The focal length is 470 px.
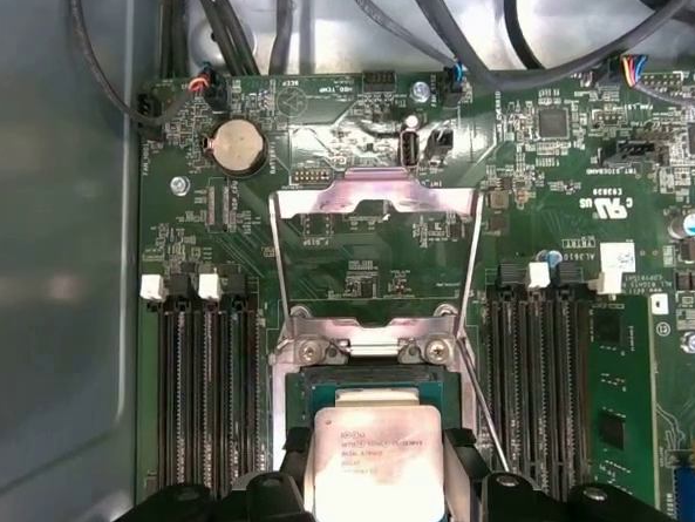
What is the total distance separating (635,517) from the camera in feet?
0.310

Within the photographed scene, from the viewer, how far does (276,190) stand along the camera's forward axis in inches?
7.07

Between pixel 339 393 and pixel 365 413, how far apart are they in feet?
0.036

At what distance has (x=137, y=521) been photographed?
0.095 m

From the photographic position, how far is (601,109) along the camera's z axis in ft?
0.594

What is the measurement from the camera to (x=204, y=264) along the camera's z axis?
178 millimetres

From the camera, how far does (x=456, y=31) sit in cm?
14.6

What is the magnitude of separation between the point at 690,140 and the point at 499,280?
98mm

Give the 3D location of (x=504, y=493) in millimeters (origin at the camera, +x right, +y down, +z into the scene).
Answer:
(35, 52, 103)

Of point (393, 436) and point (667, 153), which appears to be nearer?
point (393, 436)

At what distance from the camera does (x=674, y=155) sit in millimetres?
179

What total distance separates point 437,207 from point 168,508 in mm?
131

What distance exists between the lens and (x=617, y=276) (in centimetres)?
15.5

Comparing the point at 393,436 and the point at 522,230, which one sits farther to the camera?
the point at 522,230

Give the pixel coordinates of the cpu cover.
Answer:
(379, 198)

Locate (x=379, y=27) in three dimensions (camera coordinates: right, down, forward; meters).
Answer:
(0.014, -0.101, 0.201)

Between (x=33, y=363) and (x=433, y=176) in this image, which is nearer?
(x=33, y=363)

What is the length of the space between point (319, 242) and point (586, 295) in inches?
3.93
